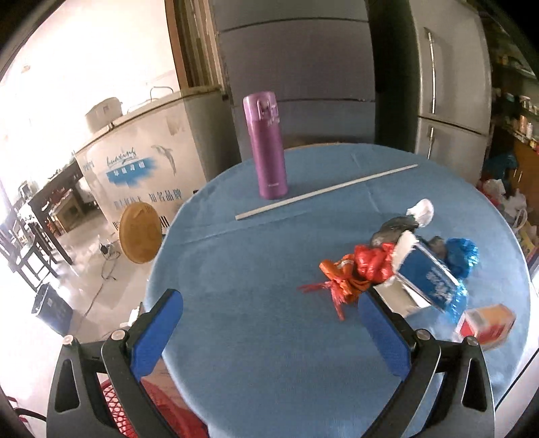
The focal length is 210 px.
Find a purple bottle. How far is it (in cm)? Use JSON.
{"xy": [259, 105], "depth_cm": 31.8}
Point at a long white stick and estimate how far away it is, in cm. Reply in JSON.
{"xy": [388, 172], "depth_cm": 48.7}
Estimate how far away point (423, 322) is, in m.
0.194
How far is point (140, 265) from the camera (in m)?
1.163
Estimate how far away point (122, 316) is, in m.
0.880
